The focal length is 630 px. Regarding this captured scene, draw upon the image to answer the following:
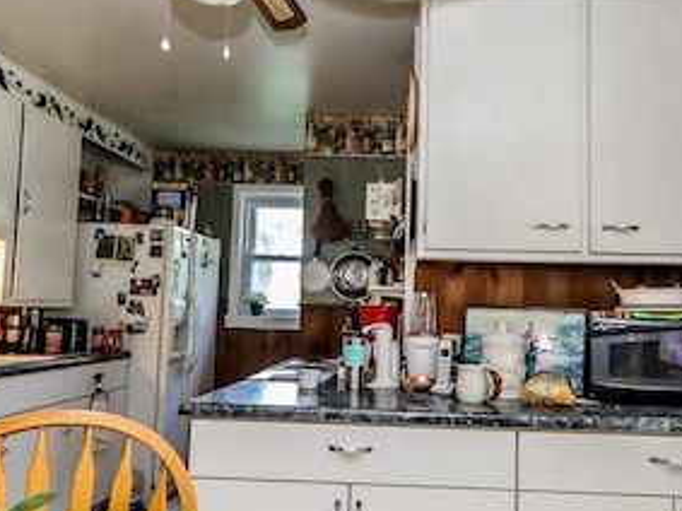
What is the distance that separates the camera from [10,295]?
3385 mm

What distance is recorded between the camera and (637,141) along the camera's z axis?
2.12m

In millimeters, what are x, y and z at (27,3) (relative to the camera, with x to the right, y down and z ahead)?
(-1242, -1010, 2681)

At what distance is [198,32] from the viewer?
2882 mm

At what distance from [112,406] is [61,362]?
59 centimetres

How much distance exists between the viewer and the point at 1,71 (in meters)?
3.28

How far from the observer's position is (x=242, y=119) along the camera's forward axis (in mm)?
4182

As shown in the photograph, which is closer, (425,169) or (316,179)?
(425,169)

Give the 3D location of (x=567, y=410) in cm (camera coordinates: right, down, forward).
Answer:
(67, 45, 178)

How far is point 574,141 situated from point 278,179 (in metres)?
3.20

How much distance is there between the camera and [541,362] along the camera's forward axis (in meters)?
2.22

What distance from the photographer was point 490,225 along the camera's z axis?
2.21 meters

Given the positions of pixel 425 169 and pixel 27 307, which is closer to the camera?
pixel 425 169

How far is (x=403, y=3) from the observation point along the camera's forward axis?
8.08 ft

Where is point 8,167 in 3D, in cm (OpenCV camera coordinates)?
(-165, -44, 333)

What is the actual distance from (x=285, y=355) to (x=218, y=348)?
513mm

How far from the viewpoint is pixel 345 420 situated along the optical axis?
1767 mm

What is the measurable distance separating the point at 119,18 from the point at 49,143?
1194mm

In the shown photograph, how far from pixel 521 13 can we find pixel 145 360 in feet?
9.22

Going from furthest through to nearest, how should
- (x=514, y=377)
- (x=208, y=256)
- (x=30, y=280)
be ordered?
(x=208, y=256)
(x=30, y=280)
(x=514, y=377)

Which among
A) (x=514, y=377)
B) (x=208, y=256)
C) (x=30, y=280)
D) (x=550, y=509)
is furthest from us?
(x=208, y=256)

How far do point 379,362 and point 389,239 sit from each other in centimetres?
186

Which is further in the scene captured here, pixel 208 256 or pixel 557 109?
pixel 208 256
